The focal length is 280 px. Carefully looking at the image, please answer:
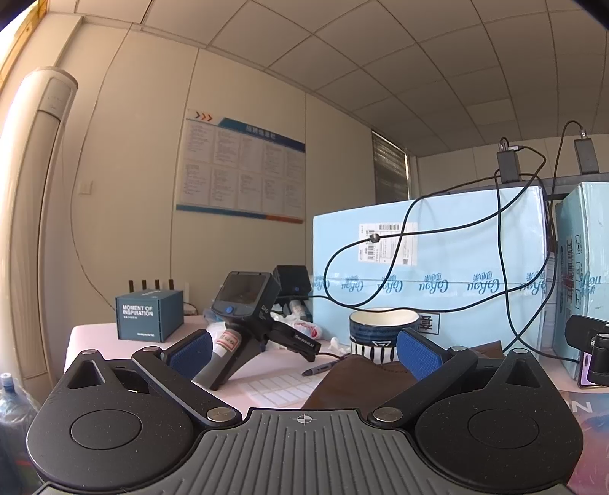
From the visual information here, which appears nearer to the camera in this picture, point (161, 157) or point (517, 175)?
point (517, 175)

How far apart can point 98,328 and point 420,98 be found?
10.513ft

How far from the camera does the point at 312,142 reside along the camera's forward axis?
258.9cm

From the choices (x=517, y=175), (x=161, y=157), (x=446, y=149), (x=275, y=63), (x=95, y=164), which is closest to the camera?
(x=517, y=175)

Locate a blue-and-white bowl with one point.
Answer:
(381, 331)

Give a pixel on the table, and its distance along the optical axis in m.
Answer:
[94, 339], 0.474 m

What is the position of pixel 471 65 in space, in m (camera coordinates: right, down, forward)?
(1.469, -1.749, 1.750)

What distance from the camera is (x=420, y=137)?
3.409 m

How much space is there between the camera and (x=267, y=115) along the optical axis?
221.4cm

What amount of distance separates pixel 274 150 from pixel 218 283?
1.198 metres

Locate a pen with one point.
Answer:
(319, 369)

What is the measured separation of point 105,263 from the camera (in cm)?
139.2

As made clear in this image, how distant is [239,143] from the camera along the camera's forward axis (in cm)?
204.1

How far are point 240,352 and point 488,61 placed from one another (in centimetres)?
280.4

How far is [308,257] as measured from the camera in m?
2.530

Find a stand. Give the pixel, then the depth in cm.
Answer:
(247, 316), 35.8 cm

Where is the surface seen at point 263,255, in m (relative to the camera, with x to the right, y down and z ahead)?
(-0.327, -0.049, 2.207)

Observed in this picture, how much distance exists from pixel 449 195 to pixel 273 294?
0.312 meters

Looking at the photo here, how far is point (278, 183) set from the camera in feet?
7.556

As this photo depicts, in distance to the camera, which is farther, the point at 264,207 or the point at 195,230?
the point at 264,207

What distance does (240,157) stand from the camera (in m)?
2.053

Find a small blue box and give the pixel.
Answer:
(148, 316)
